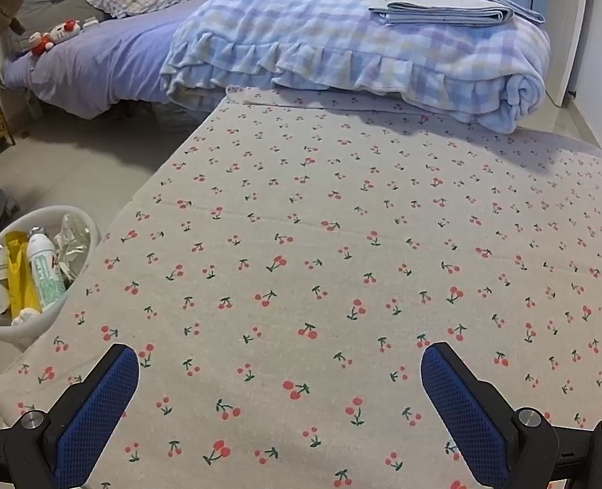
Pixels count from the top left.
the cherry-print tablecloth at column 334, row 258 distance to camera: 28.8 cm
range to the bin at column 1, row 330: 22.6 cm
point column 328, row 401 vs point column 315, row 218 closest: point column 328, row 401
depth reading for point column 339, row 251: 29.3 cm
camera proximity point column 5, row 292 vs point column 254, row 371: point column 254, row 371
Euclidean distance the cherry-print tablecloth at column 334, row 258 to point column 339, row 251: 1.0 cm
spatial distance point column 408, row 421 to the bin at column 1, row 330: 35.9 cm
closer: point column 156, row 209 or point column 408, row 421: point column 408, row 421
